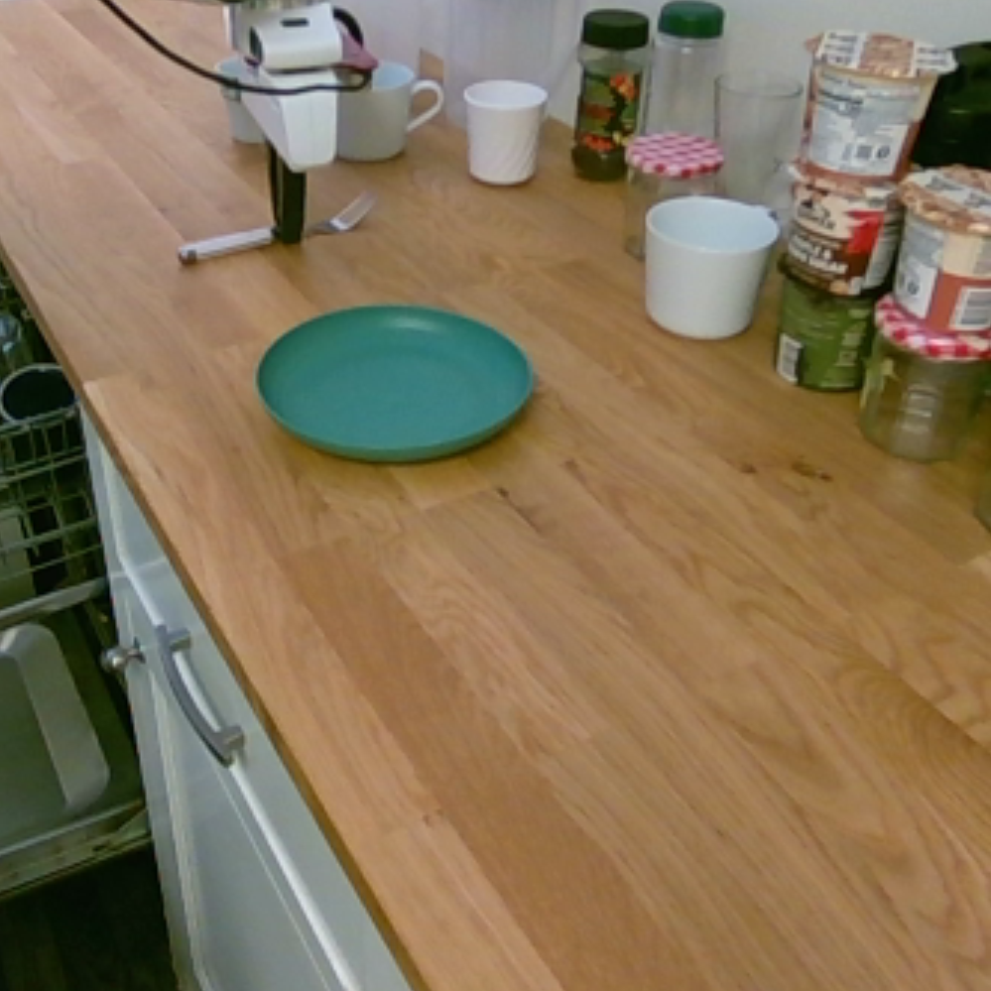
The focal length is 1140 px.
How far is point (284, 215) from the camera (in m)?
1.010
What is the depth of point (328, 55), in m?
0.887
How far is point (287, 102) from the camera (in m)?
0.889
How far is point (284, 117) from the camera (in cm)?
89.2
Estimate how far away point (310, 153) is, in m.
0.909
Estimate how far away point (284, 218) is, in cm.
101.2
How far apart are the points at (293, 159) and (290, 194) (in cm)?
9.1
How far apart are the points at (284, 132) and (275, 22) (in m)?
0.088
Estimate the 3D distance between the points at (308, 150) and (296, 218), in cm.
11.5
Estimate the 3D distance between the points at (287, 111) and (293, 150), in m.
0.031
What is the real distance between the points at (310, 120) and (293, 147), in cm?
2.5
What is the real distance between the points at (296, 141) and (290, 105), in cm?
2.8
